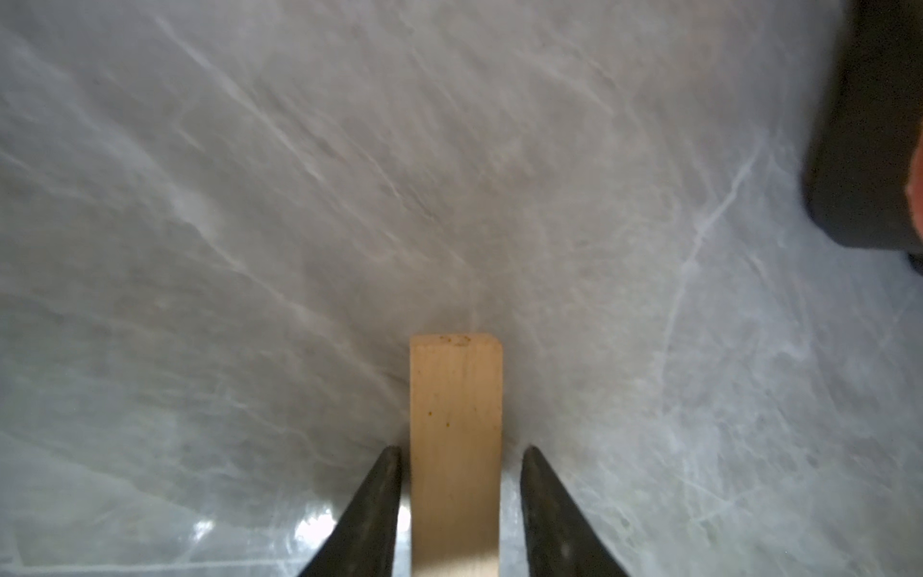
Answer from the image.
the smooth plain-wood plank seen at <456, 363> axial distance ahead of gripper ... 0.005m
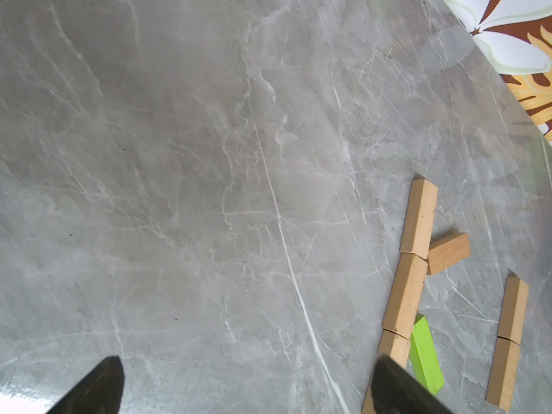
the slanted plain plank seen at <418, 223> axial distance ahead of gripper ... 0.188m
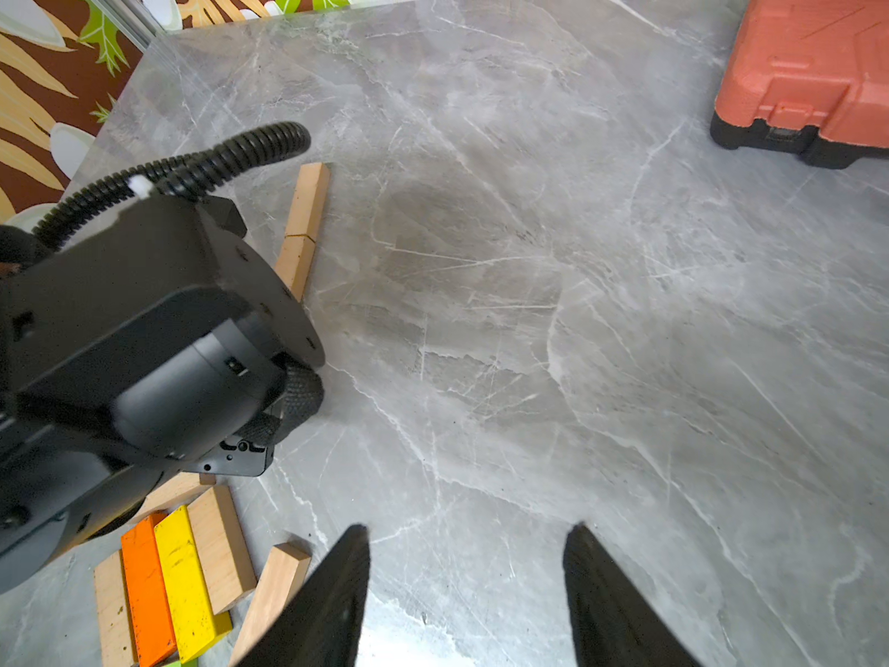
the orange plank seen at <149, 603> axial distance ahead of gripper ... 0.092m
